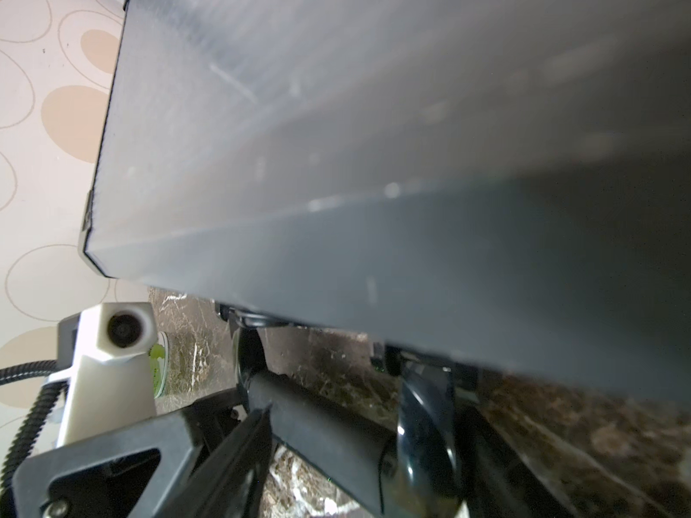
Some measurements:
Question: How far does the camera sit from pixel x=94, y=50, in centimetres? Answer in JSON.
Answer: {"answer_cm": 46.7}

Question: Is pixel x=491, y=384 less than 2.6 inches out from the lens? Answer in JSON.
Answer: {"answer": false}

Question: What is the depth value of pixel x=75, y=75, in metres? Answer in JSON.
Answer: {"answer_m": 0.452}

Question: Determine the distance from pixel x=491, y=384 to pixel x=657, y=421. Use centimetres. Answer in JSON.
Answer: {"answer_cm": 4.3}

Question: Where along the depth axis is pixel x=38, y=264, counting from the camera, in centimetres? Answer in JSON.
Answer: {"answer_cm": 43.3}

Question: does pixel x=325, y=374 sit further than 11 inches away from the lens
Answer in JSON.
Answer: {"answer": false}

